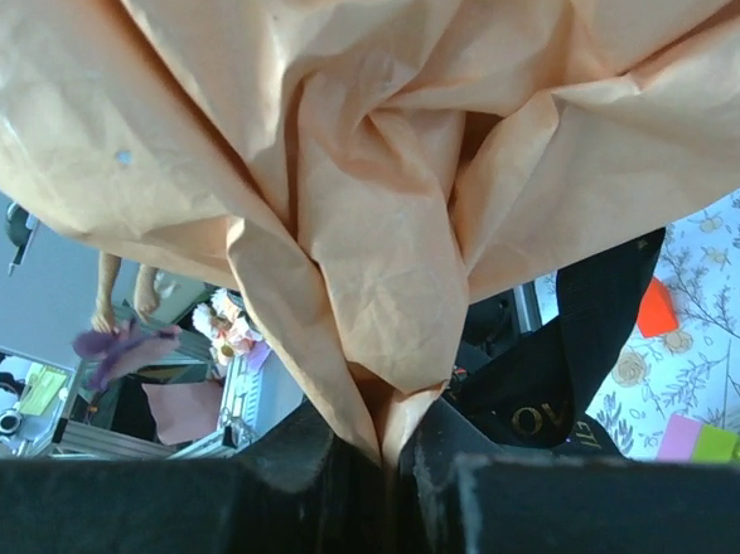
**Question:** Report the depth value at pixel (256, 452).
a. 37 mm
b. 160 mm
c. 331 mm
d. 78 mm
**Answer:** d.

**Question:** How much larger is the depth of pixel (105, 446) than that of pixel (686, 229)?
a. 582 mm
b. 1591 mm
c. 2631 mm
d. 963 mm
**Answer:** b.

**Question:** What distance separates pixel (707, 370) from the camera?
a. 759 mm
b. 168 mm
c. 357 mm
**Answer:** c.

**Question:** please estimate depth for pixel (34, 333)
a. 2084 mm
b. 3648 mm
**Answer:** a.

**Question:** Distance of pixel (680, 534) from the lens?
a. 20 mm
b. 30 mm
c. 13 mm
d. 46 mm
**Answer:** b.

